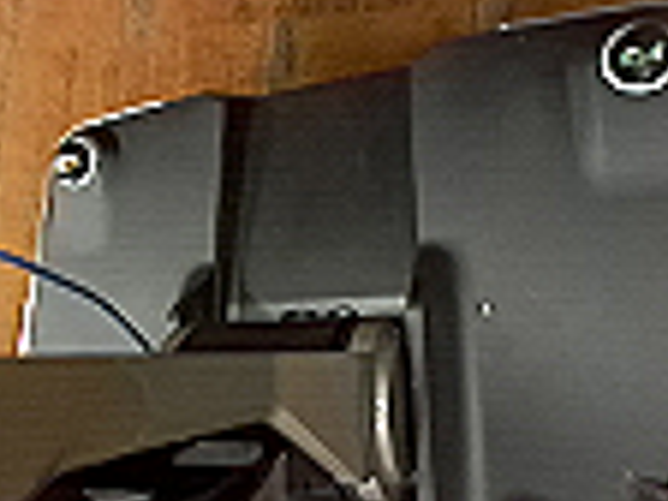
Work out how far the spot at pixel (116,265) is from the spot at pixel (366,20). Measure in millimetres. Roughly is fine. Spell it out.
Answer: Four hundred ninety-three millimetres
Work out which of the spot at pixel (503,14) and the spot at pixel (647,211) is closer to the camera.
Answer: The spot at pixel (647,211)
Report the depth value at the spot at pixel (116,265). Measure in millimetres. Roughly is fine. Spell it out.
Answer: Five hundred forty-five millimetres
